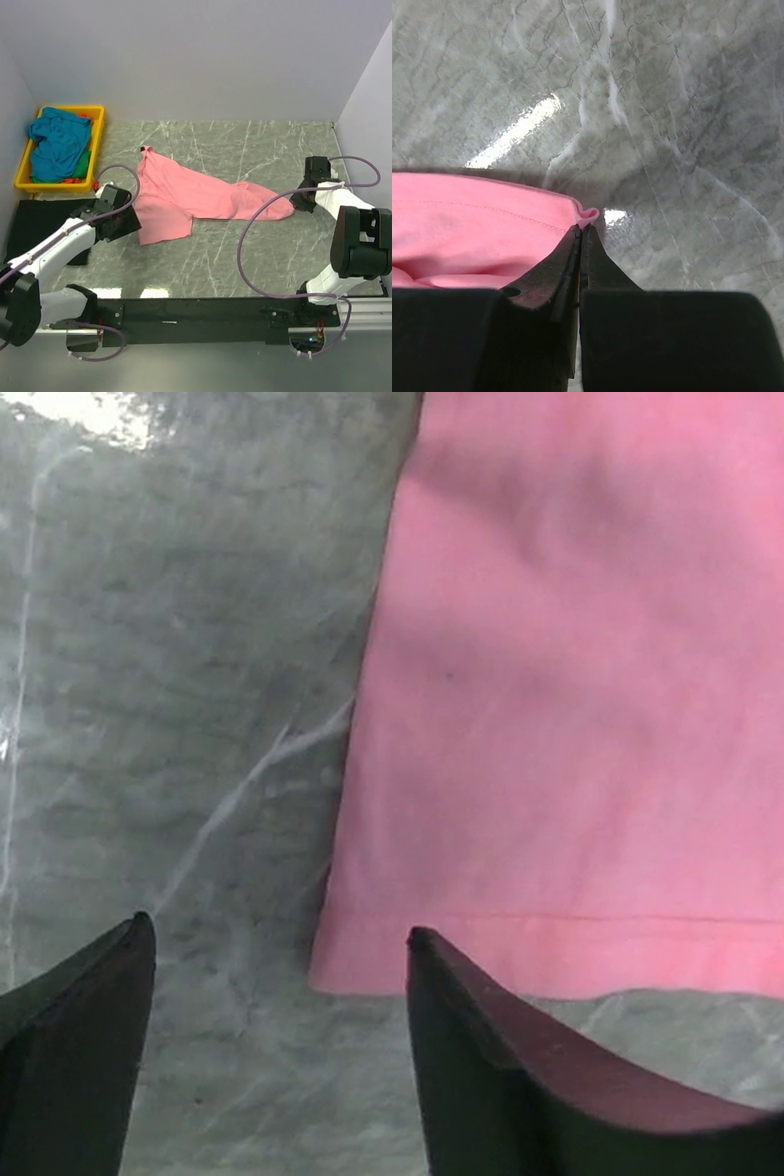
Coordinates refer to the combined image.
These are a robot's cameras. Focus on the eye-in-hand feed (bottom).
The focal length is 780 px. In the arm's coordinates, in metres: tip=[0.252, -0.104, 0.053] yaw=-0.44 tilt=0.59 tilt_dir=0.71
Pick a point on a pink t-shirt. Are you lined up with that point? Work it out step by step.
Pink t-shirt: pixel (628, 667)
Where the gripper would land: (238, 860)
Gap right in the image: about 0.098 m
Gap up in the image: about 0.045 m
Image right, in the arm's axes = (cos(yaw), sin(yaw)) = (cos(-0.44), sin(-0.44)) = (0.905, -0.426)
Image up, in the arm's axes = (-sin(yaw), cos(yaw)) = (0.426, 0.905)
Move = gap right * image right + gap up * image up = 0.098 * (0.905, -0.426) + 0.045 * (0.426, 0.905) = (0.108, -0.001) m
Target = tip + move = (0.252, -0.104) + (0.108, -0.001) = (0.360, -0.105) m
Length of the move = sqrt(0.108^2 + (-0.001)^2) = 0.108 m
Lined up (within 0.02 m)? 0.108 >= 0.02, so no
